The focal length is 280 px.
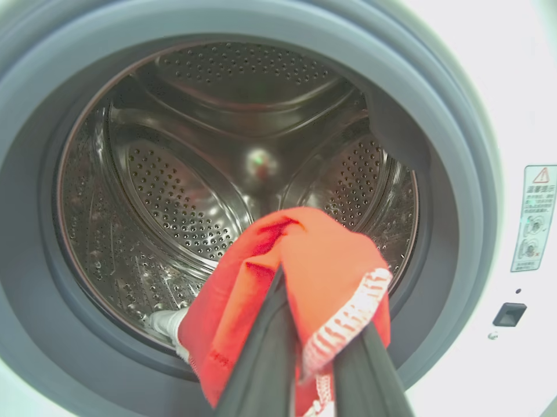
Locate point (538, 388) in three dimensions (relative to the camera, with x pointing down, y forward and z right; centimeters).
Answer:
(15.9, 20.7, 22.8)

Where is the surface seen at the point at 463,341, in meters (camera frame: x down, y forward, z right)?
(0.108, 0.206, 0.150)

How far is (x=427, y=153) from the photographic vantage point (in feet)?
0.555

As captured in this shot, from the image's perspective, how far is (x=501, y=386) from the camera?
212 millimetres

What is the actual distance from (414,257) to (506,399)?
153mm

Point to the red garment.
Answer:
(312, 272)

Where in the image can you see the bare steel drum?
[184, 191]

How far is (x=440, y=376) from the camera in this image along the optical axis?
220 millimetres

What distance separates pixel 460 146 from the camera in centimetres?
14.6

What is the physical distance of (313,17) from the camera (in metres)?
0.124

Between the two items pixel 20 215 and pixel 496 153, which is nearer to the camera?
pixel 496 153

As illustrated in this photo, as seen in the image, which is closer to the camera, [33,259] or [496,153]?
[496,153]

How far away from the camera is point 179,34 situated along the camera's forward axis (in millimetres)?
135

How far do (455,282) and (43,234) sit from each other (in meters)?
0.313

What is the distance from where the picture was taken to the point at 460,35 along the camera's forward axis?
0.128 m

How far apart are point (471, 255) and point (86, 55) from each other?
238 millimetres

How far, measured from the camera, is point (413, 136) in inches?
6.69

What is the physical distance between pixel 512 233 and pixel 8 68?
0.283 metres

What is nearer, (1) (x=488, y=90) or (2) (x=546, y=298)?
(1) (x=488, y=90)
